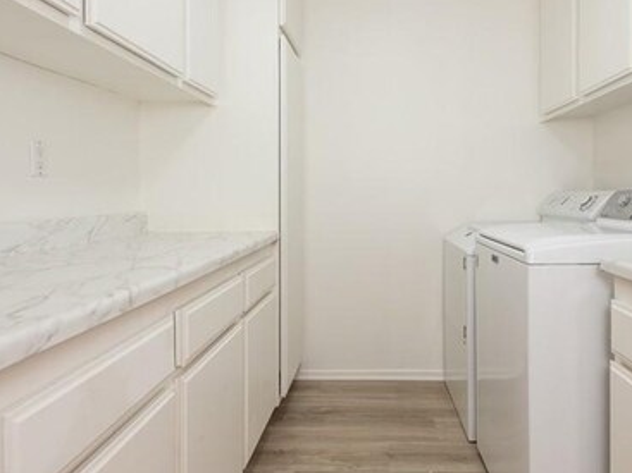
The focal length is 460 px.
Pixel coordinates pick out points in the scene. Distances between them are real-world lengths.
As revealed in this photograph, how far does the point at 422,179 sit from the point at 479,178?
32 cm

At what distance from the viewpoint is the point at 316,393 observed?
251 centimetres

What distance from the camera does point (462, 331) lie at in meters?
2.01

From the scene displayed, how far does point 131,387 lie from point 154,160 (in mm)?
1383

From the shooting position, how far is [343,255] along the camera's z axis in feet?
8.58

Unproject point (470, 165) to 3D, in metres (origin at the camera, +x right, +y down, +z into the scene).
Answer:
(0.89, -0.40, 2.49)

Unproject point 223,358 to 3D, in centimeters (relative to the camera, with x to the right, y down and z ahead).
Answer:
(-26, 34, 140)

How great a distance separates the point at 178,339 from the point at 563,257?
100 cm

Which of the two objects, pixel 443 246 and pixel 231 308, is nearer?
pixel 231 308

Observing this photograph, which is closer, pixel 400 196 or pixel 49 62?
pixel 49 62

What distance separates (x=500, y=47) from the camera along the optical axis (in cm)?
241

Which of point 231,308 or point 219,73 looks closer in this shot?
point 231,308

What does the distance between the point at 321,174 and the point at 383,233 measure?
1.58 ft

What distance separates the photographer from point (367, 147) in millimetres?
2549

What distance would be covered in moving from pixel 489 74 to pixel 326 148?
3.34ft

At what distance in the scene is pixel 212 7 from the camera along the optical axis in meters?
1.89

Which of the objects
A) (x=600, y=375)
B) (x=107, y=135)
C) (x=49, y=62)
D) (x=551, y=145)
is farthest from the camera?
(x=551, y=145)

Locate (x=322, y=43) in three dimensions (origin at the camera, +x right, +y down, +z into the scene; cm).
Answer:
(5, -110, 253)

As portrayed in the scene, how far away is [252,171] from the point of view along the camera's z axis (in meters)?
2.06

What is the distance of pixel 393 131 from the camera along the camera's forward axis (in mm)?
2529

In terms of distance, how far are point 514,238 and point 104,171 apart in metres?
1.52

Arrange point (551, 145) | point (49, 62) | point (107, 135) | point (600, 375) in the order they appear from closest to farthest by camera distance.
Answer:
point (600, 375) → point (49, 62) → point (107, 135) → point (551, 145)

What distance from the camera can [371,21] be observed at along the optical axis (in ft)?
8.14
